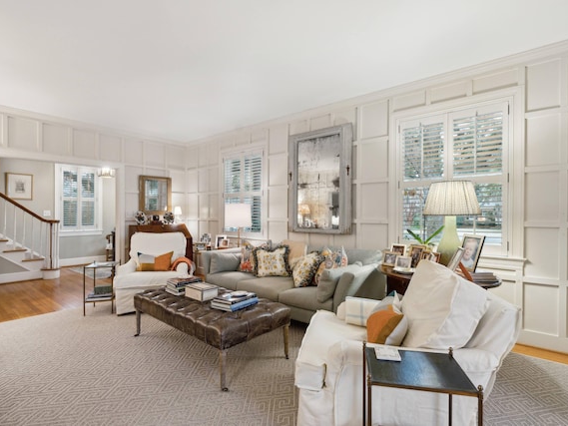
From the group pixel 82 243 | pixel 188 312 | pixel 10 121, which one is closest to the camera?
pixel 188 312

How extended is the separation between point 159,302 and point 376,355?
2.12m

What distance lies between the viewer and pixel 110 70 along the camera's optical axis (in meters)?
3.21

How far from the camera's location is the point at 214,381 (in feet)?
7.36

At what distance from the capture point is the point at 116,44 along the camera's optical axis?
2.72m

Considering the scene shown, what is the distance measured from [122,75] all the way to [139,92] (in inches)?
18.8

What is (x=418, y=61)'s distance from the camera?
9.80 ft

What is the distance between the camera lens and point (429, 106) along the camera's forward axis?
3357mm

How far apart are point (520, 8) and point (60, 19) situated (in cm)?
348

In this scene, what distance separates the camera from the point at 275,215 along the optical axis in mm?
4825

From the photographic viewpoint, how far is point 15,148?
4.38 m

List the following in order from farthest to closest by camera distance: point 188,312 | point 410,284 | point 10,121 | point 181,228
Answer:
point 181,228
point 10,121
point 188,312
point 410,284

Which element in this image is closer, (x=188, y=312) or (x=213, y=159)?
(x=188, y=312)

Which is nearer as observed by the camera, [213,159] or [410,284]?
[410,284]

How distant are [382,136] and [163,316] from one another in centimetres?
309

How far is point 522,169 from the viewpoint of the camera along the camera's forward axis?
2.84 metres

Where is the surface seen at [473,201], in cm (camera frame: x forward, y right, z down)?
(251, 157, -10)

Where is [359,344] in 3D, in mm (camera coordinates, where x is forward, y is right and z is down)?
(1528, 382, 663)

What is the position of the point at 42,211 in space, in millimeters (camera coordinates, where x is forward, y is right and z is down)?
(6727, -5318, -43)

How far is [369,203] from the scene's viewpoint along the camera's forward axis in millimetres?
3805

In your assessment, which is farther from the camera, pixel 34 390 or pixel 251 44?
pixel 251 44

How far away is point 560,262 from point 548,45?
6.37 feet

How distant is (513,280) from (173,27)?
12.5 ft
